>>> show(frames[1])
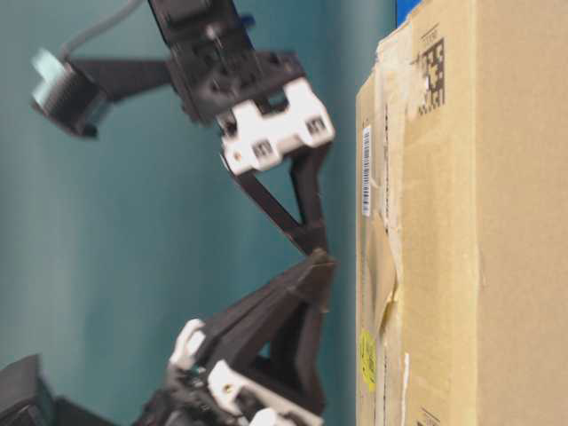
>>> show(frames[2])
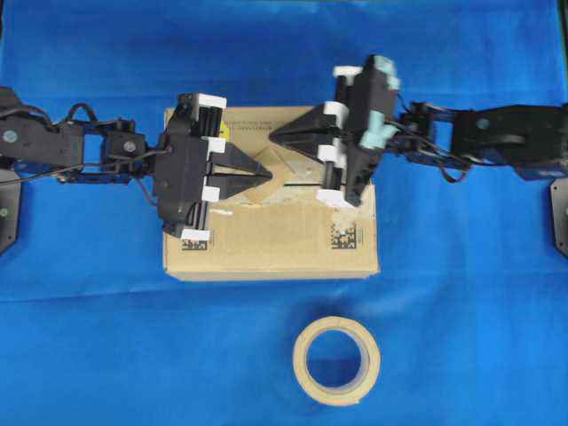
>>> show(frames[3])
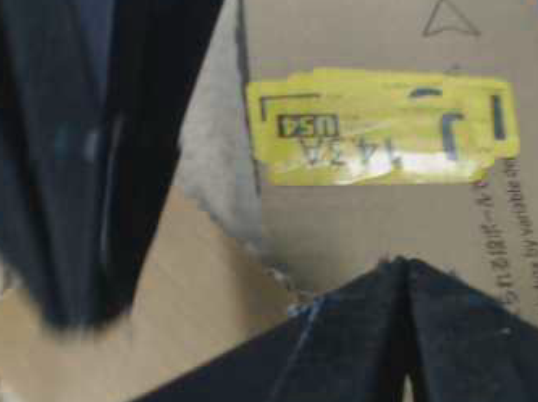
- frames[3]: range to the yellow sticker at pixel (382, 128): 9 in
